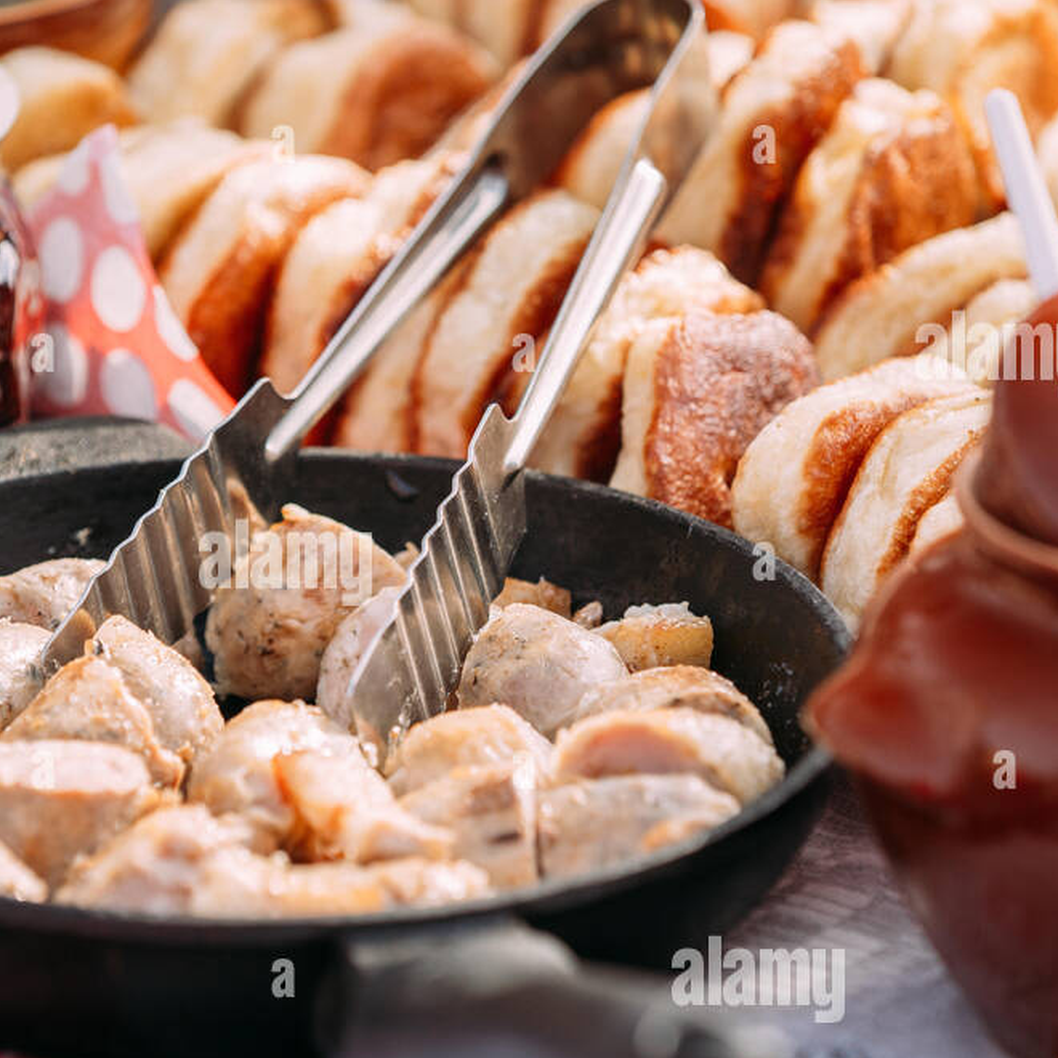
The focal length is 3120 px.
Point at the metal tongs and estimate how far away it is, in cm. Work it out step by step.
Pixel: (411, 279)
Endpoints: (48, 667), (699, 4)
Size in the image = sqrt((699 - 48)^2 + (667 - 4)^2) = 929 px
Physical size: about 20.5 cm
Depth = focal length * physical size / size in the image = 3120 * 20.5 / 929 = 68.8 cm
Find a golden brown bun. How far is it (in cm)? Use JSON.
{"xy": [928, 292], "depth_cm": 74.2}
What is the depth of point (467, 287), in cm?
74.9
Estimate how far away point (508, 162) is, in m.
0.768
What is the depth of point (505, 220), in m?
0.762
